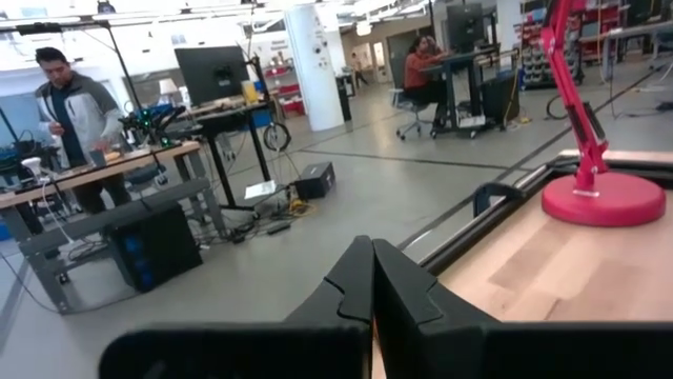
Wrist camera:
Question: The spot at pixel (277, 183) — depth (feet)?
Answer: approx. 11.6 feet

Question: The spot at pixel (129, 119) — depth (feet)?
Answer: approx. 8.8 feet

Question: The spot at pixel (370, 230) — depth (feet)?
Answer: approx. 8.0 feet

Question: The spot at pixel (265, 206) — depth (feet)?
Answer: approx. 10.8 feet

